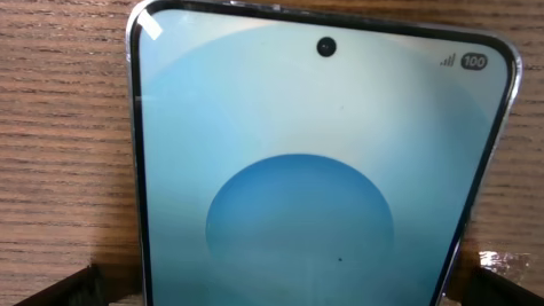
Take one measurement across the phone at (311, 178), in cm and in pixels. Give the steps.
Physical span: about 7.1 cm
Edges: (136, 178), (481, 178)
Span in the image = 481 - 136 = 345 px
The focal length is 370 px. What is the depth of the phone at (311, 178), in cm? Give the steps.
Depth = focal length * physical span / span in the image = 370 * 7.1 / 345 = 7.6 cm
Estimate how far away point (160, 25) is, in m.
0.06
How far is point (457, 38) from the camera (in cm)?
6.4
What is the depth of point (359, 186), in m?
0.08
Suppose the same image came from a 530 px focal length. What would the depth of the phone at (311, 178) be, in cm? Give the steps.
Depth = focal length * physical span / span in the image = 530 * 7.1 / 345 = 10.9 cm
